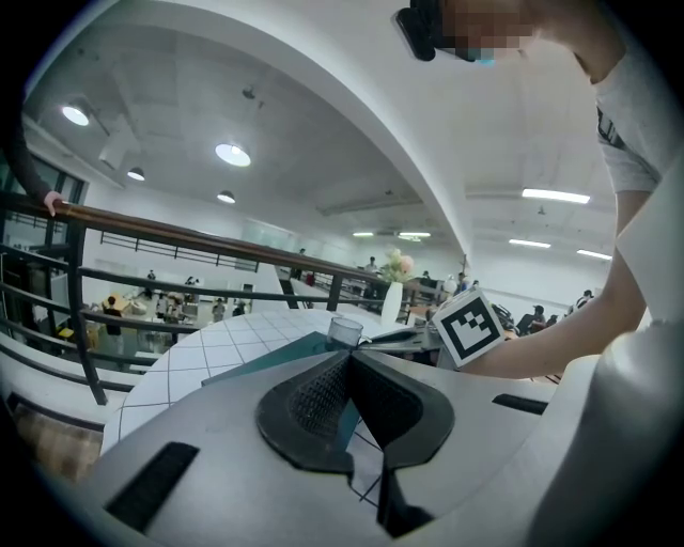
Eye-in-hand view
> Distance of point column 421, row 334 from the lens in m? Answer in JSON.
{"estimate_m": 0.21}
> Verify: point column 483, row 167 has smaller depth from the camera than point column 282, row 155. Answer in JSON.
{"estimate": true}
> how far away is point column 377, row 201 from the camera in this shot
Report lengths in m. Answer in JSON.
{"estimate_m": 4.57}
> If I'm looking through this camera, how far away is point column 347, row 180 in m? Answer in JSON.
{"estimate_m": 3.81}
